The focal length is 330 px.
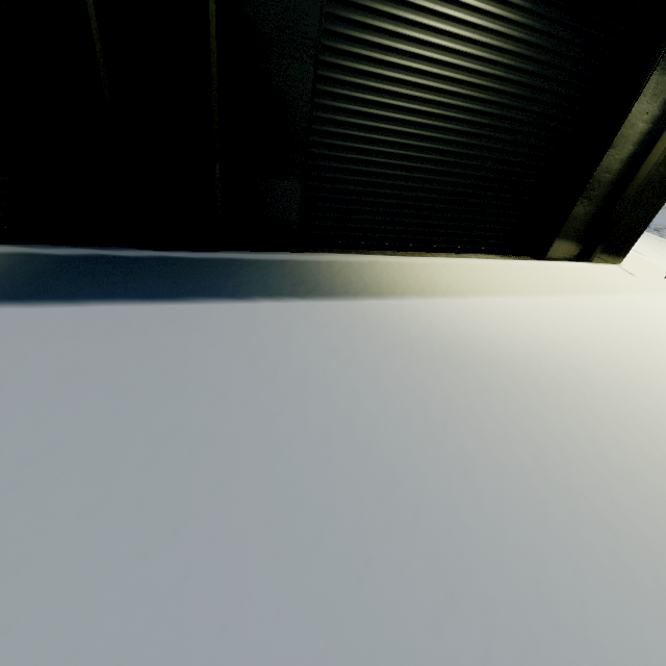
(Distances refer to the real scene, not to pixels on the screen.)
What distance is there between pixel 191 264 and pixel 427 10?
4010 millimetres

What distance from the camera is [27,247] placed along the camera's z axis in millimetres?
3621

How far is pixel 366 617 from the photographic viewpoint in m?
1.56

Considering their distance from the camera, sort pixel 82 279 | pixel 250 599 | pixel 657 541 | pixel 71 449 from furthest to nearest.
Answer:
pixel 82 279 > pixel 657 541 > pixel 71 449 > pixel 250 599

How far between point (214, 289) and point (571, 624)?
3.66 m

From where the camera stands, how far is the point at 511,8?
4.09 m

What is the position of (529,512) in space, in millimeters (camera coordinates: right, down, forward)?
(1251, 1144, 2123)

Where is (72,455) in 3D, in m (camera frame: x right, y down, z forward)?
(-1.51, 0.71, 1.93)

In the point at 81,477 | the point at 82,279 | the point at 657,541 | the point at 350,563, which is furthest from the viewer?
the point at 82,279

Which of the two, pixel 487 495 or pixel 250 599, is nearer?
pixel 250 599

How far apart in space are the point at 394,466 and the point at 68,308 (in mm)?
3041

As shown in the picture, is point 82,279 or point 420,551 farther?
point 82,279

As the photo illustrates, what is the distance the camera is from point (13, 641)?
4.29 ft

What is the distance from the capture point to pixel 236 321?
10.5 ft

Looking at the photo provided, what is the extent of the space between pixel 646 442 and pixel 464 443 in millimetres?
1722

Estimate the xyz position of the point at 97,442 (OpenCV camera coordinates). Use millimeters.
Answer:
(-1423, 663, 2010)

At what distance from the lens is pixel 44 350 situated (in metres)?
2.50

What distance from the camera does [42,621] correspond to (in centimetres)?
136

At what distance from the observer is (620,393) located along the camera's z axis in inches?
130

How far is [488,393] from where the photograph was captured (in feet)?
9.71

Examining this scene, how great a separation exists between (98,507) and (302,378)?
150 cm

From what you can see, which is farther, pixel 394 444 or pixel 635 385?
pixel 635 385

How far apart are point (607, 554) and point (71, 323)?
4.17 meters
